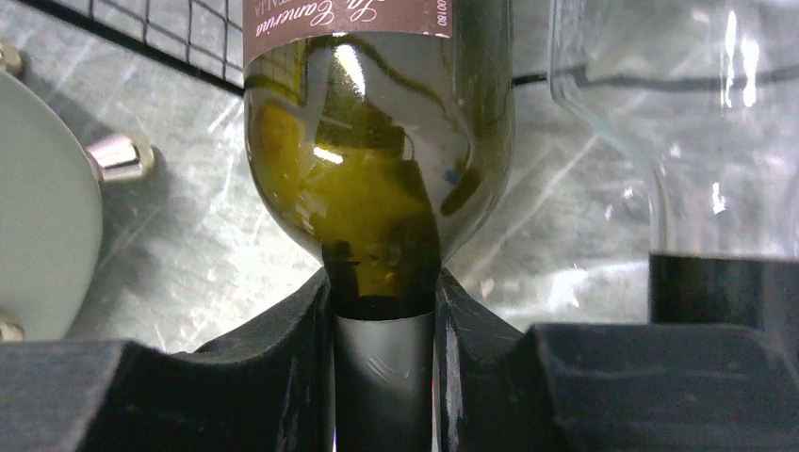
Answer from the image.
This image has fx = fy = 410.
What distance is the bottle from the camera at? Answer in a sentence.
Seen from the camera, the bottle lies at a depth of 97 millimeters.
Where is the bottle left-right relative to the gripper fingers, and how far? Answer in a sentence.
Measured left/right from the fingertips, the bottle sits 1 millimeter left.
